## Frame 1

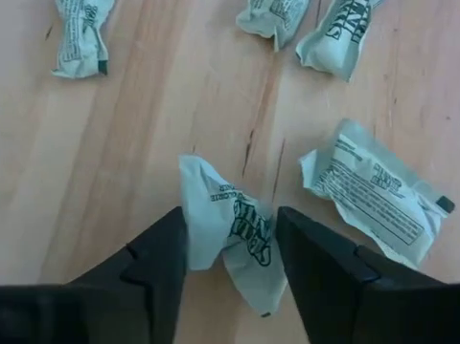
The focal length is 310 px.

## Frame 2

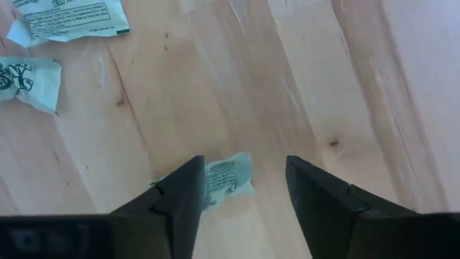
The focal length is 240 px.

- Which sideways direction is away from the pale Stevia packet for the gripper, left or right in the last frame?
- right
